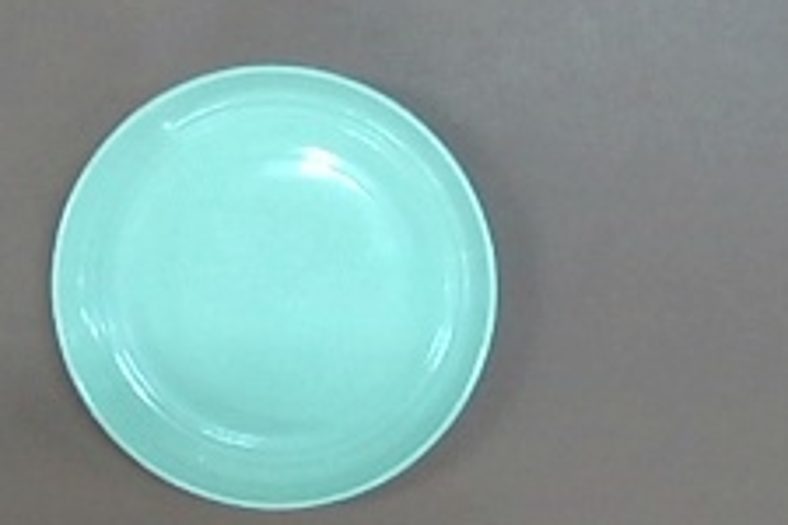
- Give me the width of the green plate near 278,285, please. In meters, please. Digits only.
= 0.199
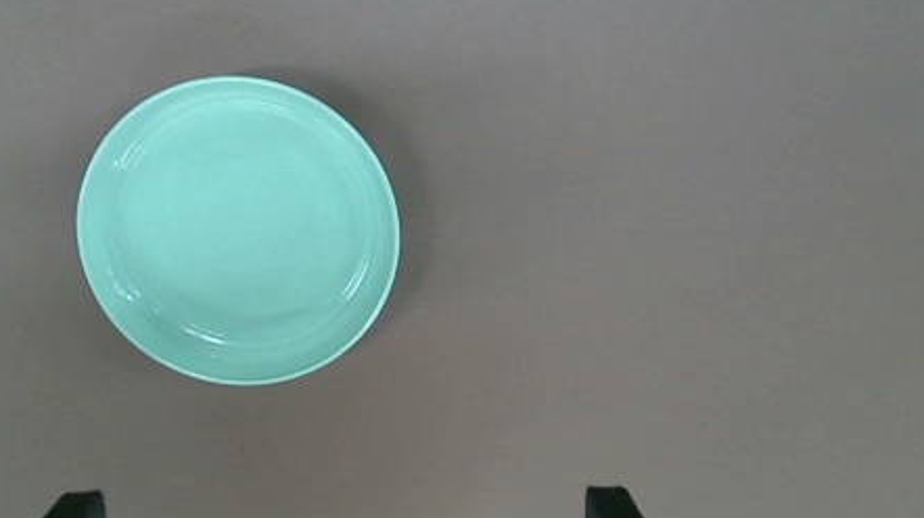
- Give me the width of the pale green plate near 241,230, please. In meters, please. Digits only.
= 0.198
